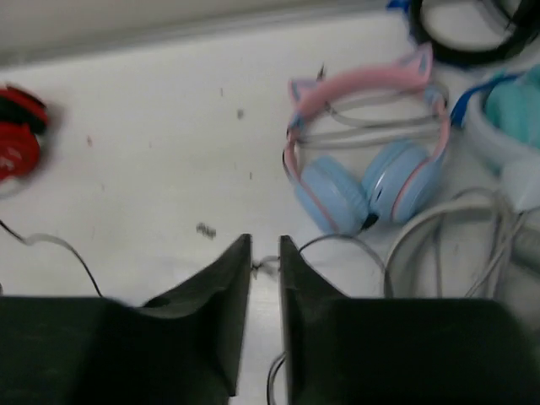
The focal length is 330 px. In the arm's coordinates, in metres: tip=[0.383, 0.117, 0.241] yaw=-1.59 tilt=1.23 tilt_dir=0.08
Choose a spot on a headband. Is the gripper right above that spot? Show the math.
Headband: pixel (515, 44)
Spot straight below the gripper: (332, 287)
Error right in the image ≈ 0.216 m
Error up in the image ≈ 0.249 m
Image right, in the arm's axes = (cos(yaw), sin(yaw)) = (cos(-1.59), sin(-1.59)) = (-0.019, -1.000)
Image up, in the arm's axes = (-sin(yaw), cos(yaw)) = (1.000, -0.019)
Move = error right * image right + error up * image up = 0.216 * (-0.019, -1.000) + 0.249 * (1.000, -0.019) = (0.245, -0.221) m
Target = tip + move = (0.383, 0.117) + (0.245, -0.221) = (0.628, -0.104) m
Length of the move = sqrt(0.245^2 + (-0.221)^2) = 0.330 m
Lined up (within 0.02 m)? 0.330 >= 0.02, so no
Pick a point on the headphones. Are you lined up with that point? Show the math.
Headphones: pixel (398, 183)
Spot straight below the gripper: (332, 287)
Error right in the image ≈ 0.073 m
Error up in the image ≈ 0.082 m
Image right, in the arm's axes = (cos(yaw), sin(yaw)) = (cos(-1.59), sin(-1.59)) = (-0.019, -1.000)
Image up, in the arm's axes = (-sin(yaw), cos(yaw)) = (1.000, -0.019)
Move = error right * image right + error up * image up = 0.073 * (-0.019, -1.000) + 0.082 * (1.000, -0.019) = (0.081, -0.075) m
Target = tip + move = (0.383, 0.117) + (0.081, -0.075) = (0.464, 0.042) m
Length of the move = sqrt(0.081^2 + (-0.075)^2) = 0.110 m
Lined up (within 0.02 m)? 0.110 >= 0.02, so no
